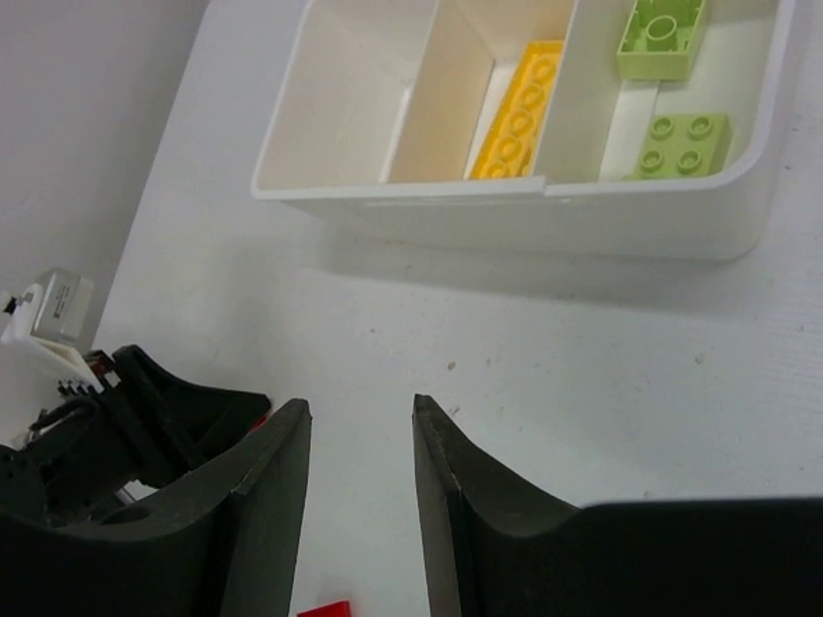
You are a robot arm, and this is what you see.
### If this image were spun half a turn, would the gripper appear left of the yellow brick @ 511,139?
no

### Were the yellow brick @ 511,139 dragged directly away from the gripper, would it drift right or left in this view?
right

